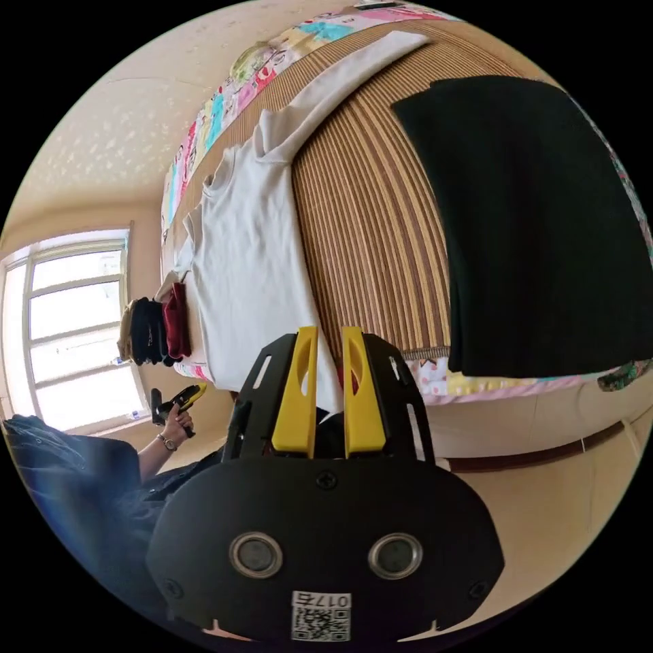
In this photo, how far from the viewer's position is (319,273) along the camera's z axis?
28.0cm

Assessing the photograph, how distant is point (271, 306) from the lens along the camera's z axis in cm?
34.0

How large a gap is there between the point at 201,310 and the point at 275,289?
392mm

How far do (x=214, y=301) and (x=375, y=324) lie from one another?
0.469m

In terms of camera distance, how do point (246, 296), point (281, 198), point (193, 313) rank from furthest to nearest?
point (193, 313) > point (246, 296) > point (281, 198)

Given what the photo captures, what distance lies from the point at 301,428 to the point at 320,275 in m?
0.247

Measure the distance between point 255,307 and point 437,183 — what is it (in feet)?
1.200

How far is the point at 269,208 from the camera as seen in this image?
30.2 centimetres

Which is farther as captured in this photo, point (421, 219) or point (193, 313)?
point (193, 313)

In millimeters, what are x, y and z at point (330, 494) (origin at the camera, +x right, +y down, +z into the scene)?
(1, 44, 40)

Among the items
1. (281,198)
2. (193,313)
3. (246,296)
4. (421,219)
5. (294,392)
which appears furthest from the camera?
(193,313)

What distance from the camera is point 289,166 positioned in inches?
10.55

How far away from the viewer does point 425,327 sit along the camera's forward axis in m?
0.209

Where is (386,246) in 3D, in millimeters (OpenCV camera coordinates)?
(75, -106, 217)

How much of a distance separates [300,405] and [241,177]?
524mm

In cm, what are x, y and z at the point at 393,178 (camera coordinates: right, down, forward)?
(8.6, -19.6, 18.8)

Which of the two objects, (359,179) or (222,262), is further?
(222,262)

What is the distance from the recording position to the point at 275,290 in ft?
1.066

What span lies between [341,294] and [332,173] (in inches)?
7.63

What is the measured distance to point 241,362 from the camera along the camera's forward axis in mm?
452

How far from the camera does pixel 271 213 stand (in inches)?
11.88

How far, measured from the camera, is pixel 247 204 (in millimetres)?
345
